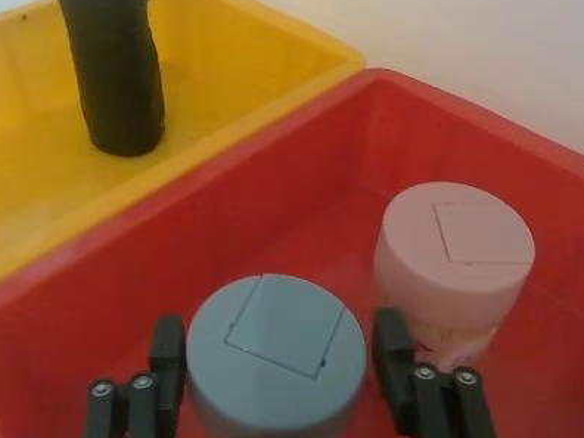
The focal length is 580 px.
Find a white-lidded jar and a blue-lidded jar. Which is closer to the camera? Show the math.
White-lidded jar: pixel (452, 263), depth ≈ 18.3 cm
Blue-lidded jar: pixel (276, 357), depth ≈ 15.7 cm
Depths: 15.7 < 18.3
Answer: blue-lidded jar
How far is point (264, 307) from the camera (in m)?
0.167
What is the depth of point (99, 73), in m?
0.313
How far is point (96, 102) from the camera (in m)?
0.329
